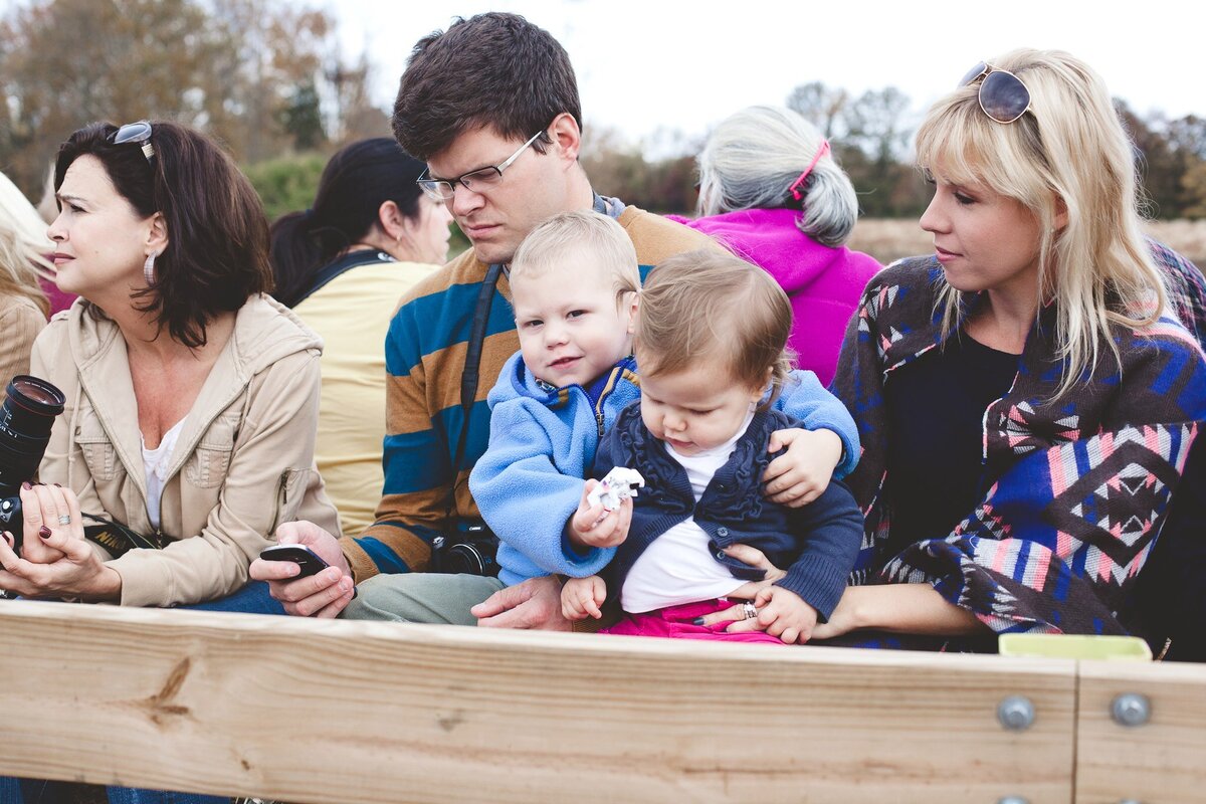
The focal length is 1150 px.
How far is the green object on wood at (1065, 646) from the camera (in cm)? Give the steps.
Edges: (997, 646), (1150, 649)
Real size: about 20.0 cm
Size in the image = sqrt((1150 - 997)^2 + (649 - 646)^2) = 153 px
Distance = focal length * real size / size in the image = 1150 * 20.0 / 153 = 150.3 cm
